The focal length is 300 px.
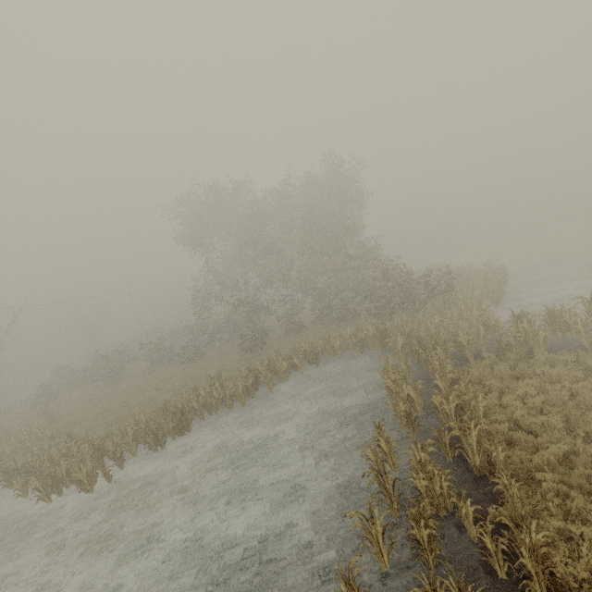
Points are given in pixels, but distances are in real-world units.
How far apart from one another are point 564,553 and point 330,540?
5047 millimetres

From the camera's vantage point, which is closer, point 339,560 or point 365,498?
point 339,560

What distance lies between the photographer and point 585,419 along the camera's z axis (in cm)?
857

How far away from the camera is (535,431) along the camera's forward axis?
9125 mm

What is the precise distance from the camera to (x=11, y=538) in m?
12.0

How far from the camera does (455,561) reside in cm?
650

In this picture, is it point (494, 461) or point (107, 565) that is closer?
point (494, 461)

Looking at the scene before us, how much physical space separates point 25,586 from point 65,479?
5385mm

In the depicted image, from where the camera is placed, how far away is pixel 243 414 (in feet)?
54.5

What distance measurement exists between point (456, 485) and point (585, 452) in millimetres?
3394

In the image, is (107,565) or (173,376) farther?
(173,376)

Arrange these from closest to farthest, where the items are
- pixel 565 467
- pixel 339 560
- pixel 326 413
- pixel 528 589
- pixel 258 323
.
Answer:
pixel 528 589 → pixel 339 560 → pixel 565 467 → pixel 326 413 → pixel 258 323

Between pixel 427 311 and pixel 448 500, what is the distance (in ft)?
45.7

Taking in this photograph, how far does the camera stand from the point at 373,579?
668 cm

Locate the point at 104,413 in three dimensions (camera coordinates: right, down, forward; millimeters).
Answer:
(-14671, 9058, 22734)

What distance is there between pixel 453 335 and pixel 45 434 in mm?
25800

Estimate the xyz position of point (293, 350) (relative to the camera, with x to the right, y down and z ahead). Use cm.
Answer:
(-17, 396, 2164)

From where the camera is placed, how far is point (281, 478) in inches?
425

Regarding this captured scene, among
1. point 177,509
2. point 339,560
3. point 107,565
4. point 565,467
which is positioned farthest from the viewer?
point 177,509

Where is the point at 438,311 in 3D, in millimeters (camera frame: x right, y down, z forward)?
(9950, 1063, 20609)

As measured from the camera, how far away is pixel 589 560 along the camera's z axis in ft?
18.6
